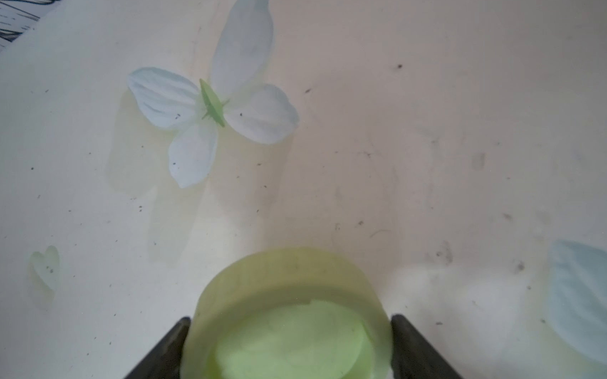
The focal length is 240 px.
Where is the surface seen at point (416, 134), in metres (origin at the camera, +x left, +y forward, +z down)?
(-0.054, 0.117, -0.025)

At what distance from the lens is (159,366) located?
64 millimetres

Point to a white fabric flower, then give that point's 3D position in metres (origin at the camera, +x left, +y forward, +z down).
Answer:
[210,106], at (0.057, 0.144, -0.047)

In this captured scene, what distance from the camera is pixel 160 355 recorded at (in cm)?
6.8

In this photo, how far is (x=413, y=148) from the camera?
11.8 cm

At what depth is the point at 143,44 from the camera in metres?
0.154

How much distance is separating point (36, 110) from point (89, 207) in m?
0.092

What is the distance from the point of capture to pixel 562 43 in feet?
0.340

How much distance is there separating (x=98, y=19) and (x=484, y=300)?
28.4 centimetres

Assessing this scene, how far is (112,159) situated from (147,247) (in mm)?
64

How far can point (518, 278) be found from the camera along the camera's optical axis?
0.361ft

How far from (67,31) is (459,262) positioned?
0.962 feet

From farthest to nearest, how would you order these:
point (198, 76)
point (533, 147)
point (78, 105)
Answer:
point (78, 105) → point (198, 76) → point (533, 147)

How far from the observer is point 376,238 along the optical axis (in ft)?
0.405

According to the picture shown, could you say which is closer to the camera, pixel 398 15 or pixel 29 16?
pixel 398 15

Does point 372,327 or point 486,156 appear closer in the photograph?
point 372,327

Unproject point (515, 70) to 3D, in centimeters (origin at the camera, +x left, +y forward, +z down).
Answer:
(-9.0, 10.8, -4.8)

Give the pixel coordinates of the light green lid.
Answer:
(288, 336)

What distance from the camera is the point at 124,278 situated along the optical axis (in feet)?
0.542
